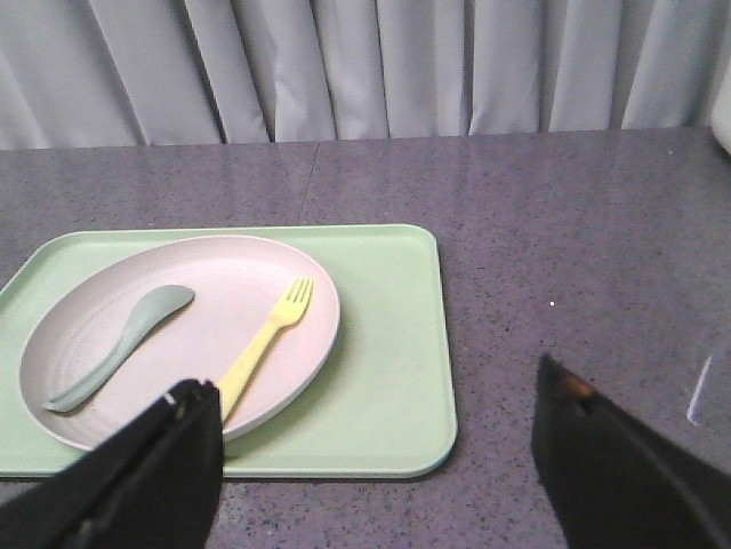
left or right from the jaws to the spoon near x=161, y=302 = left
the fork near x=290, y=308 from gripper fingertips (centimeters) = 34.0
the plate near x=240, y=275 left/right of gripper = left
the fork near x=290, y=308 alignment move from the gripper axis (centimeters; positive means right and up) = (-6.2, -12.3)
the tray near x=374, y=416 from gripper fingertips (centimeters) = 26.2
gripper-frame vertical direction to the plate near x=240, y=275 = down
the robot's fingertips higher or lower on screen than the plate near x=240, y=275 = lower
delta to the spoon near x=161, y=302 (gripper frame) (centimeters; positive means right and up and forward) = (-16.6, -11.9, 31.3)
